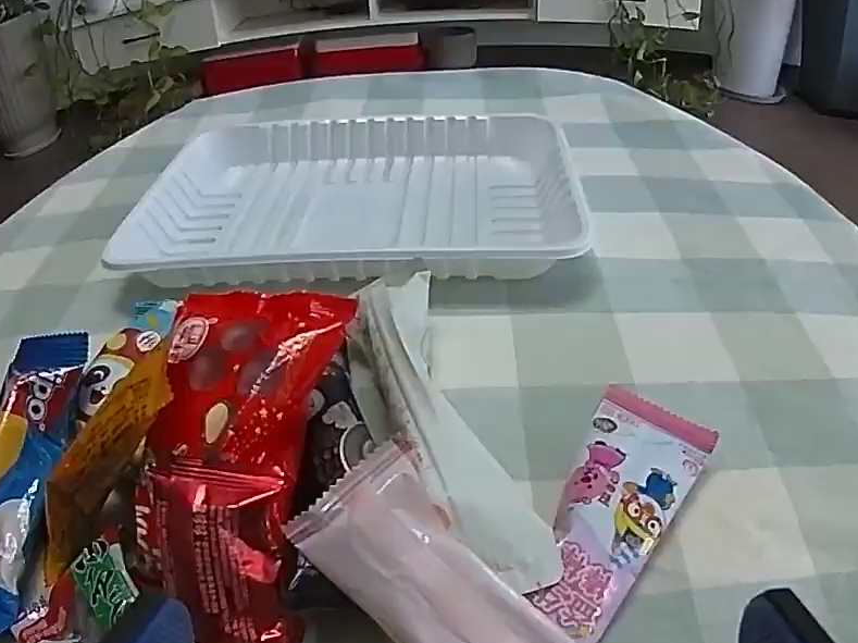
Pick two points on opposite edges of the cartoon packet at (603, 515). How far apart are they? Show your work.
Physical span ≈ 3.7 cm
Opposite edges: (561, 494), (655, 541)
Span in the image = √((655 − 561)² + (541 − 494)²) = 105 px
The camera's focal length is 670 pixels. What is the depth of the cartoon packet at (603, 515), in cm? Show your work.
Depth = focal length × physical span / span in the image = 670 × 3.7 / 105 = 23.6 cm
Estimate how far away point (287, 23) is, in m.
1.848
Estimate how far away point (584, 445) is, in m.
0.246
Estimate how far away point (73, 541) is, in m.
0.220
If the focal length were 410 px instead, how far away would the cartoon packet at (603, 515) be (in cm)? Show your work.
Depth = focal length × physical span / span in the image = 410 × 3.7 / 105 = 14.4 cm
